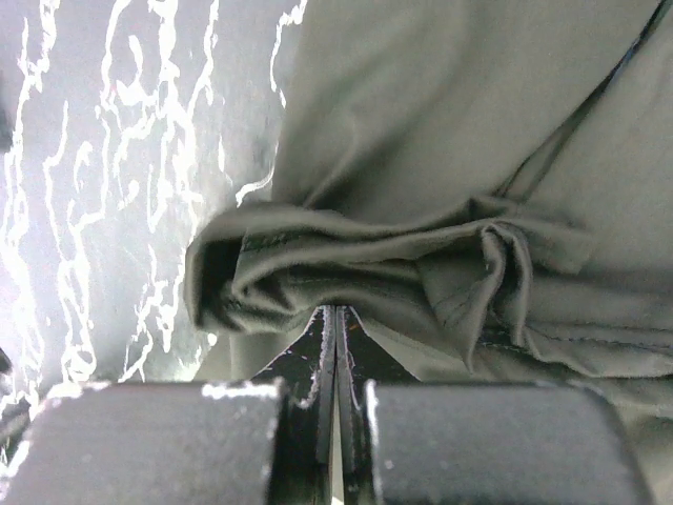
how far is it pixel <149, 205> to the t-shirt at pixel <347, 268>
Approx. 12.0 centimetres.
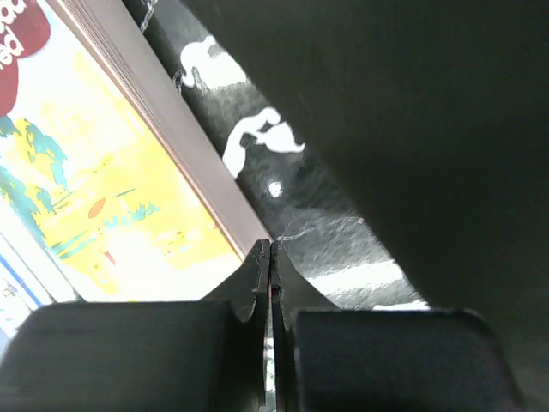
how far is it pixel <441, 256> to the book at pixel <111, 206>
Approx. 16.7 centimetres.
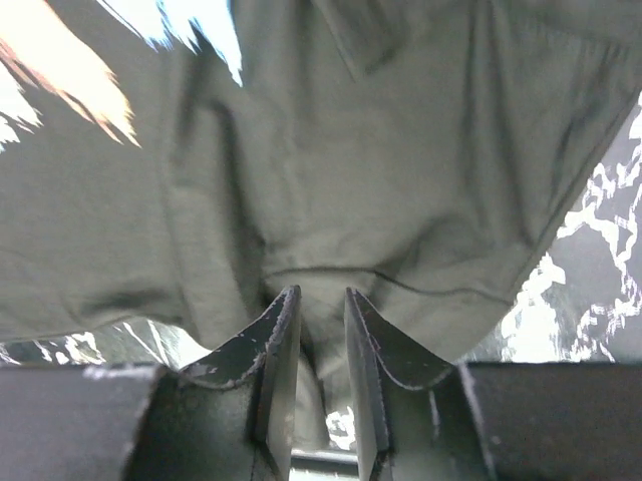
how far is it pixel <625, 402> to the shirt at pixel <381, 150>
Approx. 17.6 centimetres.
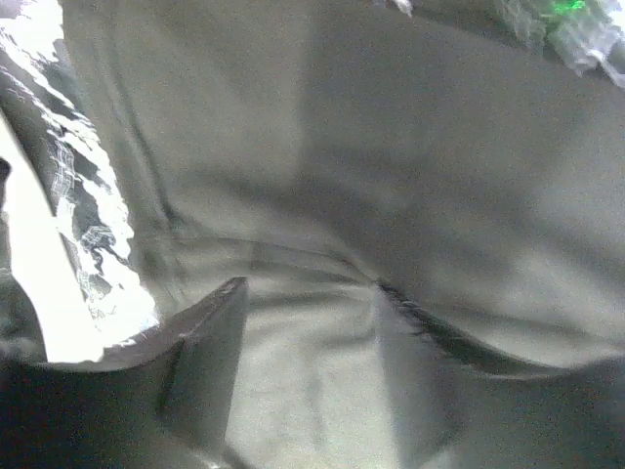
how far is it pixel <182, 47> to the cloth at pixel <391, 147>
Approx. 7.3 centimetres.
